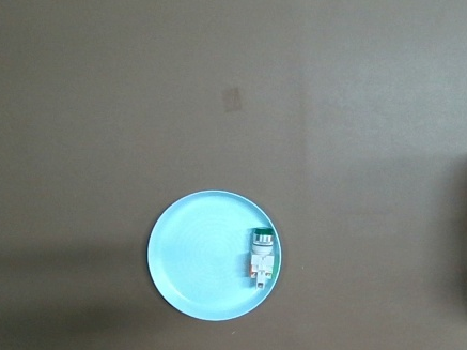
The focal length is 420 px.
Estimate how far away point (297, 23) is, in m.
0.54
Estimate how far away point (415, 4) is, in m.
0.54
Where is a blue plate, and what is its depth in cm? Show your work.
Location: (200, 241)
Endpoints: (214, 191), (214, 320)
Size in the image = 320 - 191 = 129 px
Real size ~ 18.4 cm
Depth = focal length * real size / size in the image = 420 * 18.4 / 129 = 59.9 cm
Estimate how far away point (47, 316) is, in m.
0.60
